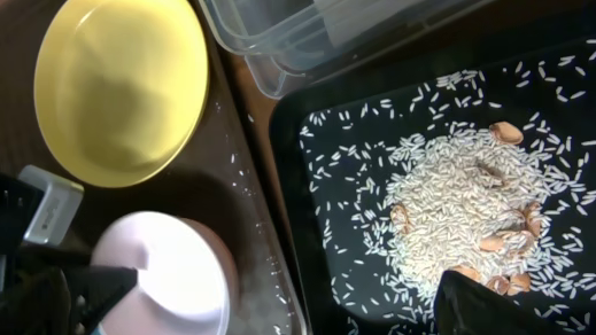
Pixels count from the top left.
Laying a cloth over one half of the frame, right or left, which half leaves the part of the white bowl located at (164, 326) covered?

left

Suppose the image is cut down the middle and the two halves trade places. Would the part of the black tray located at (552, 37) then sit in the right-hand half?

no

